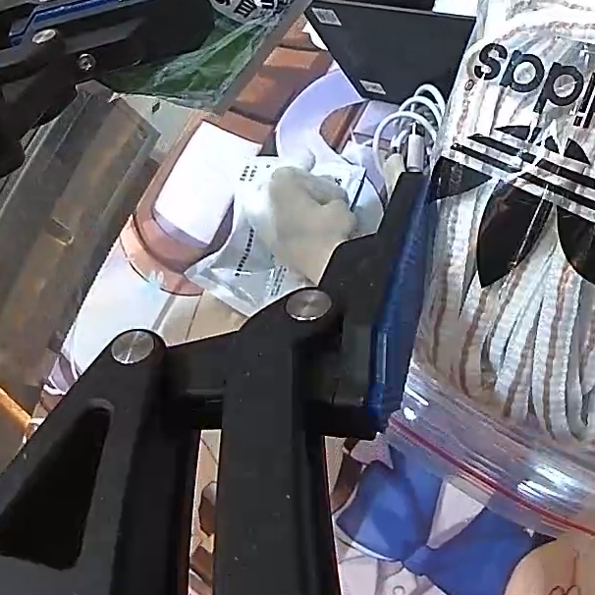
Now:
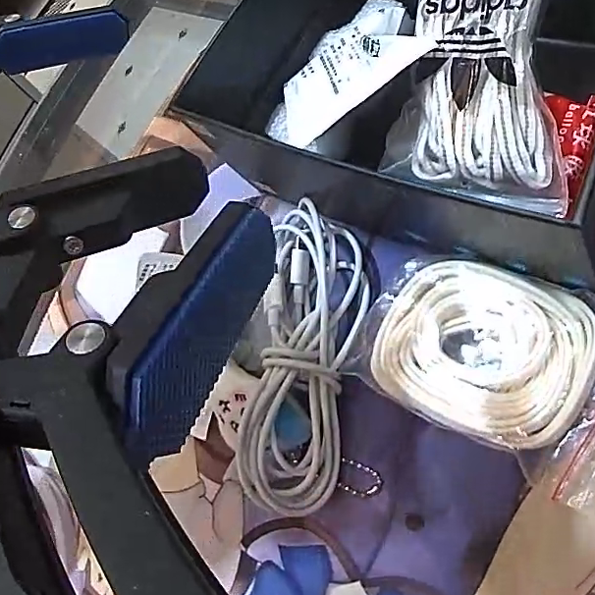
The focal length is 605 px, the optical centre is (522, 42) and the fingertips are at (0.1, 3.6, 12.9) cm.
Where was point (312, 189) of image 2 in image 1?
[434, 74]
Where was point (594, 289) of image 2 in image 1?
out of view
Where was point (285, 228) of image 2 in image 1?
[402, 115]
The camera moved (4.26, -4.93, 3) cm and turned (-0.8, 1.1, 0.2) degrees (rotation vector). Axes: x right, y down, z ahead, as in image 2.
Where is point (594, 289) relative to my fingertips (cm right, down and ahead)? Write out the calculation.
Match in image 1: out of view, so can't triangulate
Depth ≈ 19.9 cm
Right of the camera ≈ 2.5 cm
Down from the camera ≈ 8.7 cm
From the fingertips = (right, down, depth) − fingertips = (2.5, 8.7, 19.9) − (0.1, 3.6, 12.9) = (2.4, 5.1, 7.0) cm
Between the fingers? no
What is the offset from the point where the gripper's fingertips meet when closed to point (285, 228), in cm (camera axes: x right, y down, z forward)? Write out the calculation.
Match in image 1: (402, 115)
Lens distortion: too large to triangulate
Depth ≈ 22.9 cm
Right of the camera ≈ -9.9 cm
Down from the camera ≈ 7.7 cm
From the fingertips = (right, down, depth) − fingertips = (-9.9, 7.7, 22.9) − (0.1, 3.6, 12.9) = (-10.0, 4.1, 10.0) cm
Between the fingers? no
